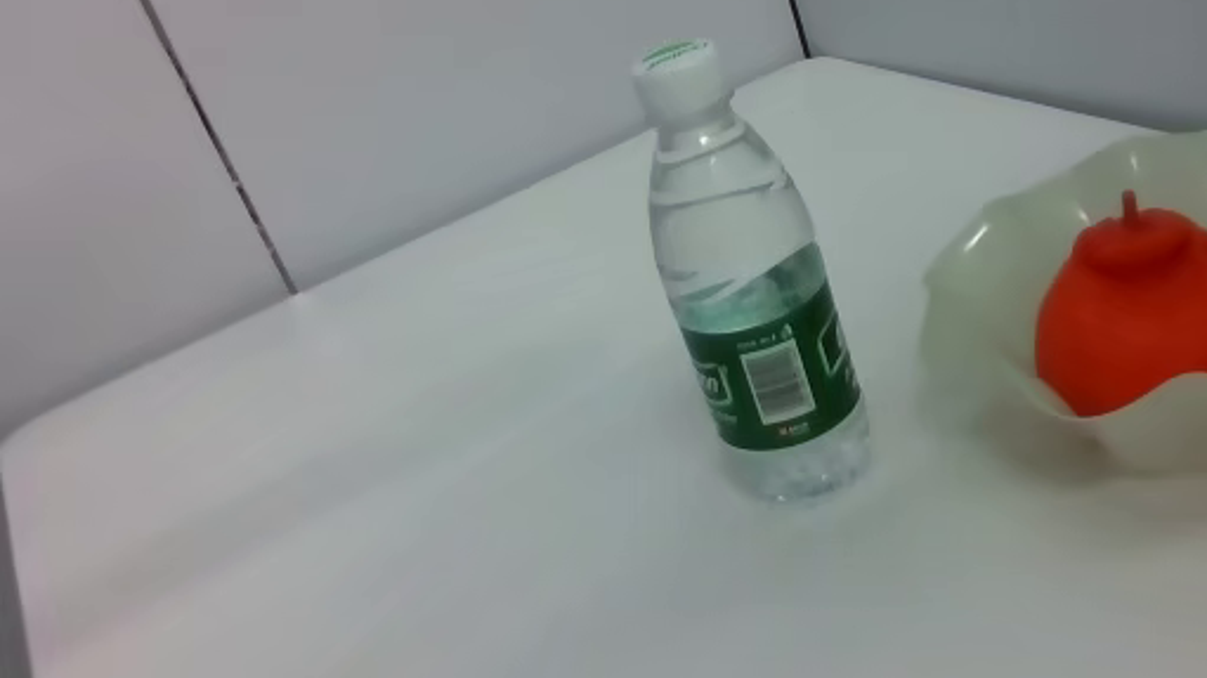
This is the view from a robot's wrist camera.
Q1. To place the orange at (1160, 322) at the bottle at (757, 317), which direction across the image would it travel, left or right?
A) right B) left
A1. B

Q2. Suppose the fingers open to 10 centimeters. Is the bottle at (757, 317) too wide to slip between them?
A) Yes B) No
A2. B

